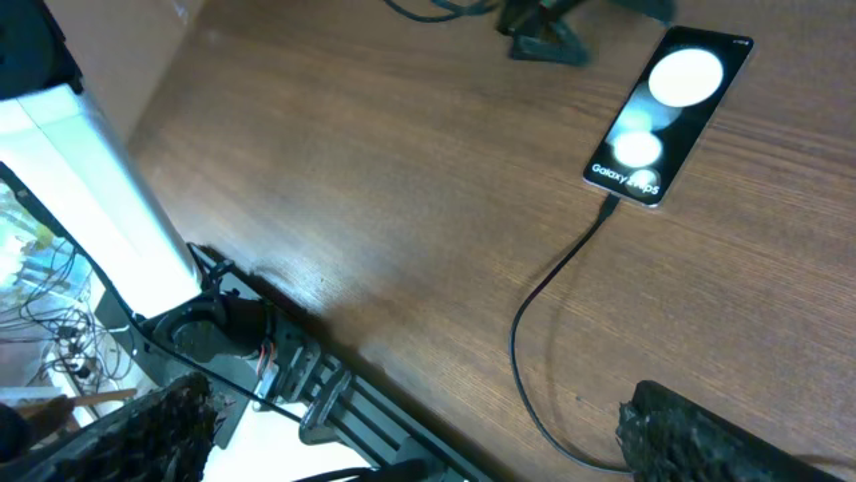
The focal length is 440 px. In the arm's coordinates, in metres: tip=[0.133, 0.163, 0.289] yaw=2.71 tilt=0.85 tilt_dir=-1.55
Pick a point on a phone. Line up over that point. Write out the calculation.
Phone: at (697, 60)
Where the gripper would land: (590, 386)
Gap right in the image ≈ 0.120 m
Gap up in the image ≈ 0.275 m
Image right, in the arm's axes = (cos(yaw), sin(yaw)) = (cos(2.71), sin(2.71)) = (-0.908, 0.418)
Image up, in the arm's axes = (-sin(yaw), cos(yaw)) = (-0.418, -0.908)
Move = gap right × image right + gap up × image up = 0.120 × (-0.908, 0.418) + 0.275 × (-0.418, -0.908) = (-0.224, -0.200) m
New position = tip + move = (0.133, 0.163) + (-0.224, -0.200) = (-0.091, -0.037) m
Distance to move = √((-0.224)² + (-0.200)²) = 0.300 m
Lined up before the move (within 0.02 m)? 0.300 ≥ 0.02, so no
